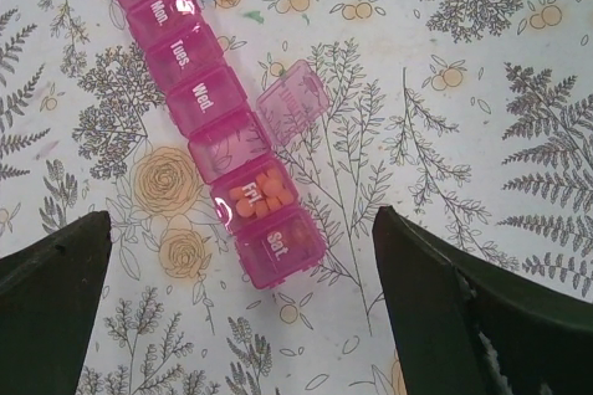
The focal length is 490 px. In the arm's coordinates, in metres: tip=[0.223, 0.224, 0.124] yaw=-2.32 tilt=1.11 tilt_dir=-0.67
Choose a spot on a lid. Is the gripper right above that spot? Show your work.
Lid: at (291, 104)
Going straight down, the gripper lands at: (276, 242)
Gap right in the image: about 0.010 m
Gap up in the image: about 0.064 m
Image right, in the arm's axes = (cos(yaw), sin(yaw)) = (cos(-2.32), sin(-2.32)) = (-0.681, -0.732)
Image up, in the arm's axes = (-sin(yaw), cos(yaw)) = (0.732, -0.681)
Move = gap right * image right + gap up * image up = 0.010 * (-0.681, -0.732) + 0.064 * (0.732, -0.681) = (0.040, -0.051) m
Goal = tip + move = (0.223, 0.224) + (0.040, -0.051) = (0.263, 0.173) m
Length of the move = sqrt(0.040^2 + (-0.051)^2) = 0.065 m
Lined up (within 0.02 m)? 0.065 >= 0.02, so no
